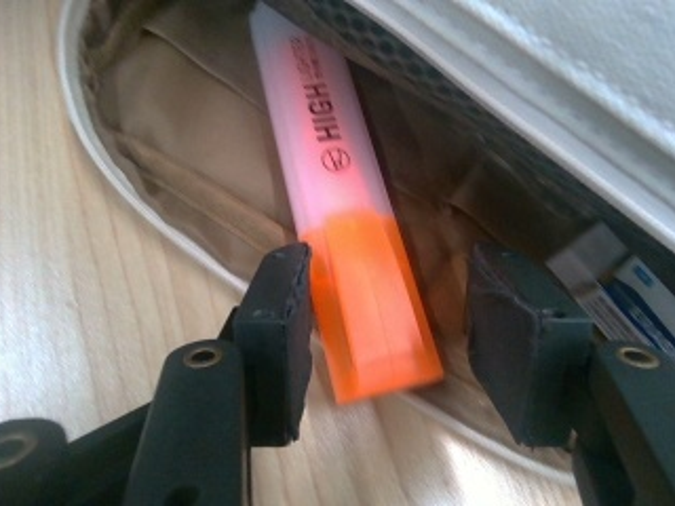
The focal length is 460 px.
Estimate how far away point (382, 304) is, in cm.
9.0
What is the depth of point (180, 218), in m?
0.122
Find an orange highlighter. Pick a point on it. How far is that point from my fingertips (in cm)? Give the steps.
Where the fingertips would meet: at (385, 279), depth ≈ 11.2 cm
Orange highlighter: at (382, 359), depth ≈ 9.9 cm
Ahead = object depth - fingertip depth = 9.9 - 11.2 = -1.3 cm
Right of the fingertips ≈ -0.2 cm
Down from the fingertips ≈ 1.6 cm
Straight-line distance = sqrt(ahead^2 + right^2 + down^2) = sqrt((-1.3)^2 + (-0.2)^2 + 1.6^2) = 2.1 cm
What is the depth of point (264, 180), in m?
0.130
